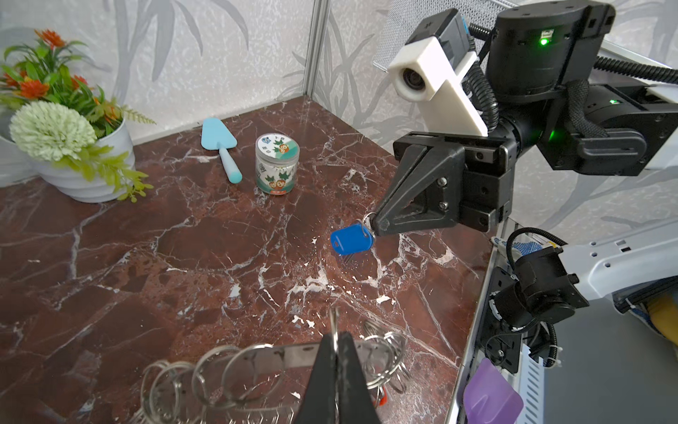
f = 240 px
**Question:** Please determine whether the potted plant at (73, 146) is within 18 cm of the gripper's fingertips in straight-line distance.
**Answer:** no

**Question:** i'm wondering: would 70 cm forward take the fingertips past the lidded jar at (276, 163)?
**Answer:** yes

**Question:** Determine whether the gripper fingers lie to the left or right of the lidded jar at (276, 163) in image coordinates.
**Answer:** right

